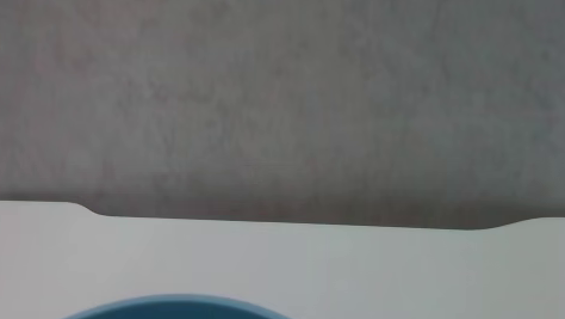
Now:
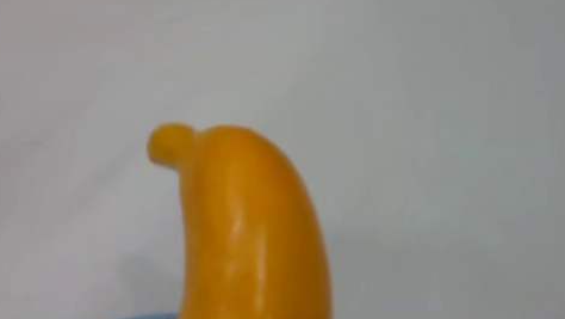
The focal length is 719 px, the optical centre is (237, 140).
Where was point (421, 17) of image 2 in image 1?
[197, 259]
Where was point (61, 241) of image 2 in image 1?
out of view
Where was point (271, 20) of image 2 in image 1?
[74, 270]
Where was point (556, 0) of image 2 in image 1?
[295, 241]
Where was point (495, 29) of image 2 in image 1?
[252, 265]
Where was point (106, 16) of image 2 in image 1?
out of view
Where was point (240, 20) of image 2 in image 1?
[46, 272]
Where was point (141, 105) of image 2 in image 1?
out of view
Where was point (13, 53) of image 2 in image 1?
out of view
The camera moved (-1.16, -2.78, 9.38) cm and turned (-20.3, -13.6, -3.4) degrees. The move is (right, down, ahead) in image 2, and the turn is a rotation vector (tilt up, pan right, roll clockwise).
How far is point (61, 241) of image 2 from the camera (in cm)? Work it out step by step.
Match in image 1: out of view, so can't triangulate
Depth by eye ≈ 34.9 cm
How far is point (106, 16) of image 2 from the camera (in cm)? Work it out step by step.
Match in image 1: out of view, so can't triangulate
Depth by eye ≈ 53.6 cm
